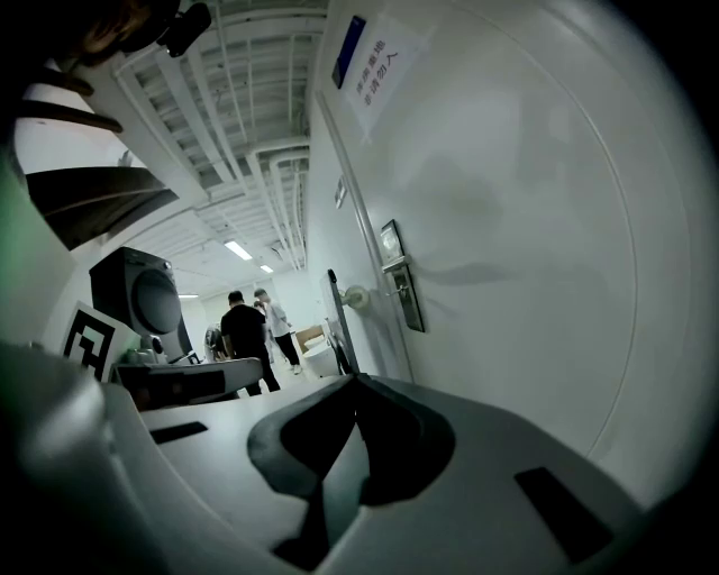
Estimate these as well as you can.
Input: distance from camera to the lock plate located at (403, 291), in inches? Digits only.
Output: 18.8
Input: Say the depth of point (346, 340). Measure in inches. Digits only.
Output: 30.4
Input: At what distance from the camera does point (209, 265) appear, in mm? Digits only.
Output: 3294
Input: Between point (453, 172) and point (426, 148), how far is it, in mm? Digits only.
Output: 82
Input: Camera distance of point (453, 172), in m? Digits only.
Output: 0.233
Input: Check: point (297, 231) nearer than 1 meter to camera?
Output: No
